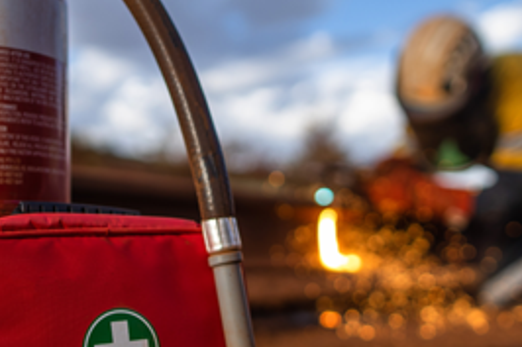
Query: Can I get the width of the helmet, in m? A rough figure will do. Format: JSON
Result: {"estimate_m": 0.3}
